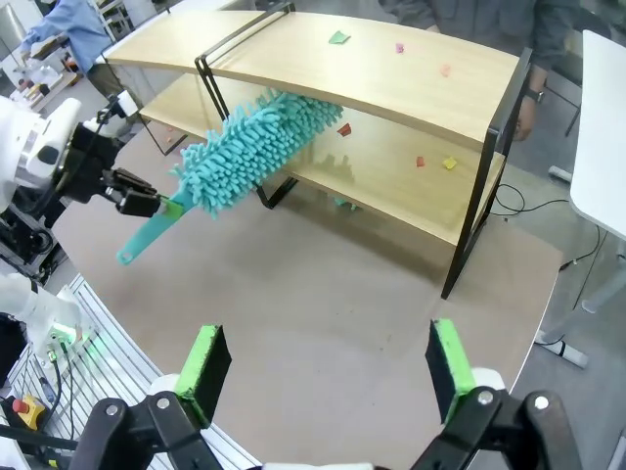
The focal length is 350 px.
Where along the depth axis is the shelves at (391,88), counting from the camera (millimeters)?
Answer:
345 millimeters
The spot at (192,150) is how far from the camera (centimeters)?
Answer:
46.2 centimeters
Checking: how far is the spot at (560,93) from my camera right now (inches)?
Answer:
81.1 inches
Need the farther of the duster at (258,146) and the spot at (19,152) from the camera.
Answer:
the duster at (258,146)
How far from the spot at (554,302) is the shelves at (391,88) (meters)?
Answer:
1.495 meters
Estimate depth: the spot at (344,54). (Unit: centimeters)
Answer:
40.2 centimeters
